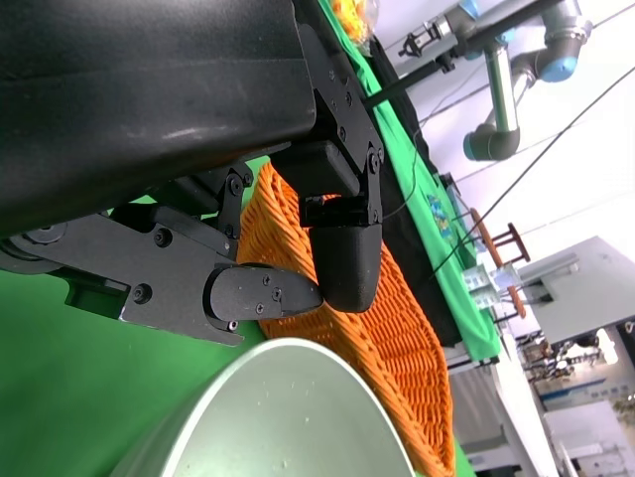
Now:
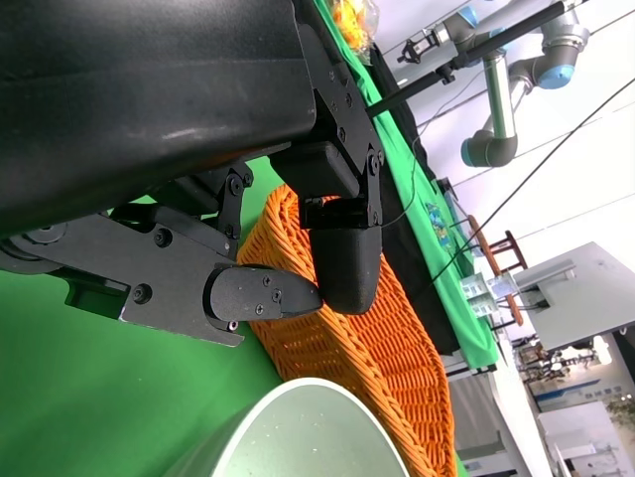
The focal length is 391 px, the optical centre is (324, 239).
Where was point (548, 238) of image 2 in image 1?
[551, 233]
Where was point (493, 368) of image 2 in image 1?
[496, 360]
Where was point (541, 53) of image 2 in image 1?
[543, 46]
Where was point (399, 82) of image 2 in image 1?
[400, 75]
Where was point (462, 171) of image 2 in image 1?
[465, 166]
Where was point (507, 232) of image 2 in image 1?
[510, 224]
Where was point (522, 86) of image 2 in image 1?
[524, 80]
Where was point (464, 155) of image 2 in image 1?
[467, 149]
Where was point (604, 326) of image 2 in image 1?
[608, 319]
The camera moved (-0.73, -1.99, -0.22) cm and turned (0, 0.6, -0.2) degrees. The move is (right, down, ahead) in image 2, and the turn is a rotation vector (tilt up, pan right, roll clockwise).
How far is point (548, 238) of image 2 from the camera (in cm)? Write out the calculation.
Match in image 1: (551, 233)
Lens distortion: small
With the camera's turn undone = (551, 233) rotated by (0, -0.6, 0.2) degrees = (546, 234)
Parallax in y = 234 − 238 = -4 px, too small to triangulate
Estimated depth ≈ 173.2 cm
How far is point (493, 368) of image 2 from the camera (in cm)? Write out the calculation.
Match in image 1: (496, 360)
Lens distortion: small
With the camera's turn undone = (496, 360) rotated by (0, -0.6, 0.2) degrees = (491, 360)
Parallax in y = 360 − 368 = -8 px, too small to triangulate
Estimated depth ≈ 94.2 cm
